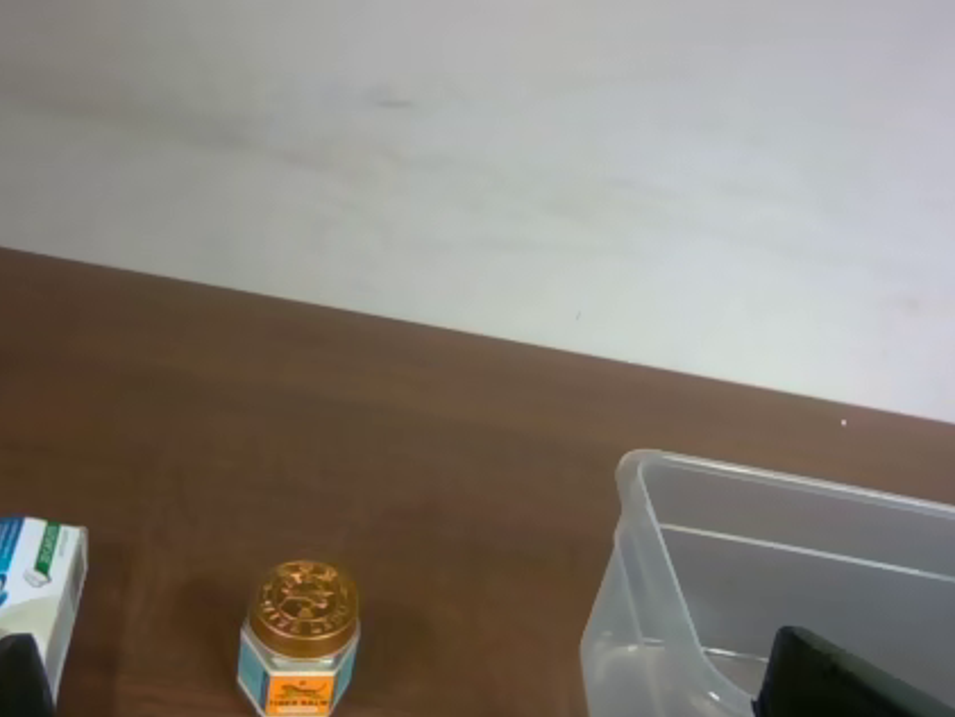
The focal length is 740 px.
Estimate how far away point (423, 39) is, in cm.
52.3
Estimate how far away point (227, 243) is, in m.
0.601
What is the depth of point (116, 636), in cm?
29.5
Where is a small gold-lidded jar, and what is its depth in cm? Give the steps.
Location: (302, 622)
Edge pixels: (240, 637), (356, 646)
Span in pixels = √((356 − 240)² + (646 − 637)²) = 116 px
Real span ≈ 4.1 cm
Depth = focal length × real span ÷ span in pixels = 740 × 4.1 ÷ 116 = 26.2 cm
